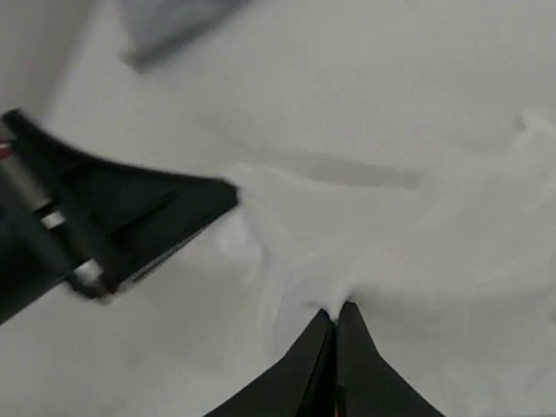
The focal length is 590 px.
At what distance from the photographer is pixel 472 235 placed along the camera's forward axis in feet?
1.142

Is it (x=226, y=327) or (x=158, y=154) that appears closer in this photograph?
(x=226, y=327)

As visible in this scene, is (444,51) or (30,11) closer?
(444,51)

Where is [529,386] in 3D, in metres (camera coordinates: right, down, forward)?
(0.135, 0.095, 0.298)

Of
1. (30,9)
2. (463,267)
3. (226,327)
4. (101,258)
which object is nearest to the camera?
(101,258)

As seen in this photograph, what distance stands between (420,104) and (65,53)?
53.7cm

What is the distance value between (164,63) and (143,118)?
0.190 feet

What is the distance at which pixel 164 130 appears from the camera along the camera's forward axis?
1.854ft

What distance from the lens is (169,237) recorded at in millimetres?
319

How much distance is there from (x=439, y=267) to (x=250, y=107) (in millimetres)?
229

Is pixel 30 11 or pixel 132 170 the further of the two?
pixel 30 11

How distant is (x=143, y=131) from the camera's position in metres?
0.584

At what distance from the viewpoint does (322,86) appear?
466 millimetres

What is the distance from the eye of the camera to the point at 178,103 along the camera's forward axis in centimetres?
56.7

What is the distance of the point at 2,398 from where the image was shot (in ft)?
1.871

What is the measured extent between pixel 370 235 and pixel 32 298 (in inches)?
7.98

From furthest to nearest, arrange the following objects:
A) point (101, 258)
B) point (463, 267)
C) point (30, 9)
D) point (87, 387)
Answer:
1. point (30, 9)
2. point (87, 387)
3. point (463, 267)
4. point (101, 258)

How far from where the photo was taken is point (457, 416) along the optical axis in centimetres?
31.5

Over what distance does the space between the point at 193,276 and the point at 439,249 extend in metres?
0.207

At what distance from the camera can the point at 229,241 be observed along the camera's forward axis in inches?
18.45

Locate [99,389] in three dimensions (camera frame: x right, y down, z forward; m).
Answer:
(-0.144, 0.148, 0.497)

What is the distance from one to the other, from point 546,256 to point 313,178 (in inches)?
7.14

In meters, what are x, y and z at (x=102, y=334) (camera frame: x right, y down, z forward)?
(-0.147, 0.108, 0.518)
